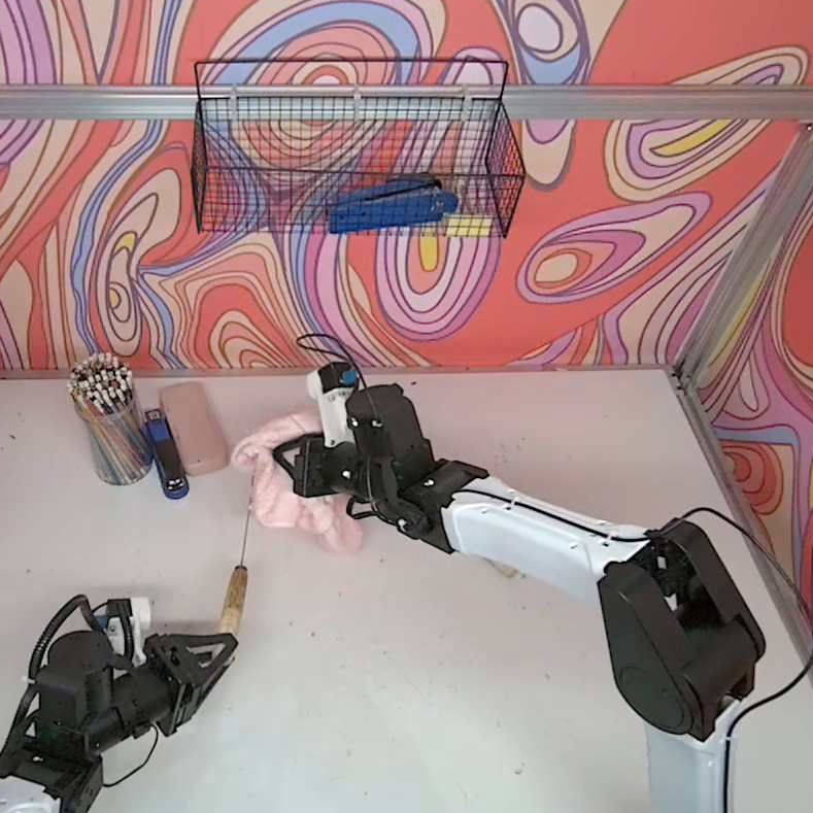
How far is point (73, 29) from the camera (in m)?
0.870
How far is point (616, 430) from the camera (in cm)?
115.8
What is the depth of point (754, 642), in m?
0.539
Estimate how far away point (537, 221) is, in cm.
104.0
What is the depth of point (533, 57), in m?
0.899
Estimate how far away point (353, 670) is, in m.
0.914
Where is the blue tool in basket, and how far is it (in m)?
(426, 202), 0.874 m
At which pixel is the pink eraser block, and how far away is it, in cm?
(201, 450), 110.2 cm
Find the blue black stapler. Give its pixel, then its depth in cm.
(164, 449), 108.2 cm
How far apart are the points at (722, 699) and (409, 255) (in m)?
0.750
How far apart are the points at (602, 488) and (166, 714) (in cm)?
68.5
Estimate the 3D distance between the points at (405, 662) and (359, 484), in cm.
26.9
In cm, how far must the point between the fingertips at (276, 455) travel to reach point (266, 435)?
3.4
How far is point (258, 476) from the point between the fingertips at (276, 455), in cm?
3.5
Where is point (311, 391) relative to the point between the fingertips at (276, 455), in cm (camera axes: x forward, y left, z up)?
-6.8, -4.1, 7.4
